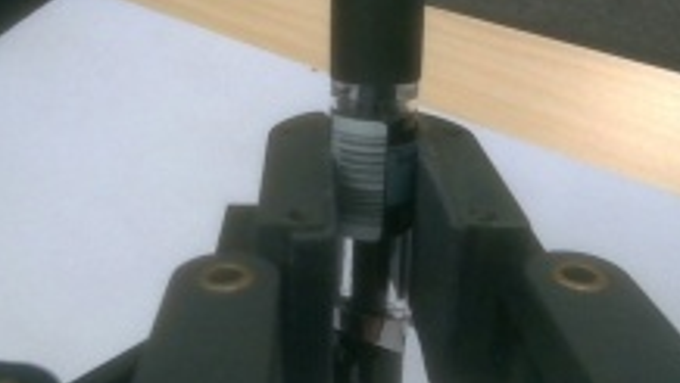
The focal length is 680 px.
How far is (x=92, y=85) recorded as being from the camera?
36.0 centimetres

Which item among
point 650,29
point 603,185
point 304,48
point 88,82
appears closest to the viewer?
point 603,185

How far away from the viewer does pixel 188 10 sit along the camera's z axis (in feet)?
1.421

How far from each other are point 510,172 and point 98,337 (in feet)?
0.588

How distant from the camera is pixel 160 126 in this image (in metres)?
0.334

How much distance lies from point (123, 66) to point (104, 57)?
0.016 meters

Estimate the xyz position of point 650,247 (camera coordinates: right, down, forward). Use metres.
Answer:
(0.116, 0.020, 0.263)

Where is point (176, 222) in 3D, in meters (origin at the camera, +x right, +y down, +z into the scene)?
(-0.071, 0.013, 0.293)

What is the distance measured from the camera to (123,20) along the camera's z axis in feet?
1.303

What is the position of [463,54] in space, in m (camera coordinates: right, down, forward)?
(0.068, -0.077, 0.377)

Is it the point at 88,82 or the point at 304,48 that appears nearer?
the point at 88,82

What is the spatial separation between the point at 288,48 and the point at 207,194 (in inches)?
5.16

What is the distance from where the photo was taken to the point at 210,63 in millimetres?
362

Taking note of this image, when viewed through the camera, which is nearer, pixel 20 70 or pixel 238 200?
pixel 238 200

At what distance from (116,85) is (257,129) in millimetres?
91

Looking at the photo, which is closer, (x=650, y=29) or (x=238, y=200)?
(x=238, y=200)

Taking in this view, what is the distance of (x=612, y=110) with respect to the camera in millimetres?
337

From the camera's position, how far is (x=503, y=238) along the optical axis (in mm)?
72

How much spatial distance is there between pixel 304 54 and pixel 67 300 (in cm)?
19.4

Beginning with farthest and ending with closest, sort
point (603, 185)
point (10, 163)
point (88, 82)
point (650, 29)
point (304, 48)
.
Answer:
1. point (650, 29)
2. point (304, 48)
3. point (88, 82)
4. point (10, 163)
5. point (603, 185)

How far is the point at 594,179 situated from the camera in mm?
286

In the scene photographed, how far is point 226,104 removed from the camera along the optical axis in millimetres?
340

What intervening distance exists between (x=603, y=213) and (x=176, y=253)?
0.173 metres
